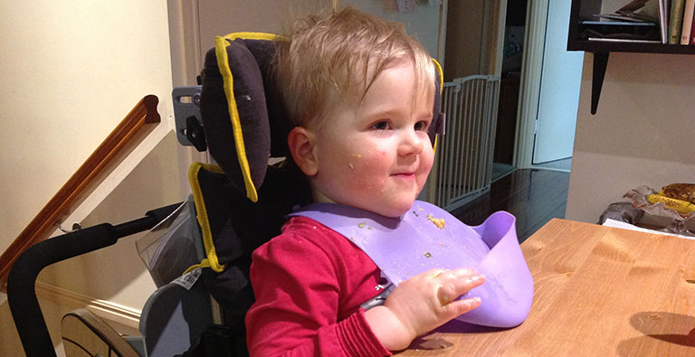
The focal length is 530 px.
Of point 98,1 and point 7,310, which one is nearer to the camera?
point 98,1

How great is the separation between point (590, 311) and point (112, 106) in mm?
1927

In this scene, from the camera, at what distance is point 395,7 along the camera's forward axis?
2.53 m

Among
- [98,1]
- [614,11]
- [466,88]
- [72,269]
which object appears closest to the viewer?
[614,11]

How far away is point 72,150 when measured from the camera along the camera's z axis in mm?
2199

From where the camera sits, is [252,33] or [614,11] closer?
[252,33]

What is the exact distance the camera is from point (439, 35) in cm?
310

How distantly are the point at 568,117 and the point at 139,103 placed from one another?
14.8 feet

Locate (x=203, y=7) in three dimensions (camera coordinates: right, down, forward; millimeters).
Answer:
(-445, -527, 1618)

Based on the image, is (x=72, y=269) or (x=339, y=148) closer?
(x=339, y=148)

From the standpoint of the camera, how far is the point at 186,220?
30.8 inches

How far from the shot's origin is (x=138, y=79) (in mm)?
1986

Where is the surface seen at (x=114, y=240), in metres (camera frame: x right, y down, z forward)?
(-0.38, 0.10, 0.85)

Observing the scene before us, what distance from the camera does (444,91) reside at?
3.38 metres

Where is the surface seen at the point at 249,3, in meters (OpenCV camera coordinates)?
(-0.33, -0.59, 1.75)

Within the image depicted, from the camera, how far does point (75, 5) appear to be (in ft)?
6.57

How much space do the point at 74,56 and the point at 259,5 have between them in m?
0.83

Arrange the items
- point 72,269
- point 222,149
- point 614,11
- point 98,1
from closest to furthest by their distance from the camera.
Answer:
point 222,149 → point 614,11 → point 98,1 → point 72,269

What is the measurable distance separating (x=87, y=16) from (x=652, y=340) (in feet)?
6.89

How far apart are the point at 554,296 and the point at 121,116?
1.84m

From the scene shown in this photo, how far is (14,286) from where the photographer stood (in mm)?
731

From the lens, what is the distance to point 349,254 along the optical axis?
644 millimetres

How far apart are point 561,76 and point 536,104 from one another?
49 centimetres
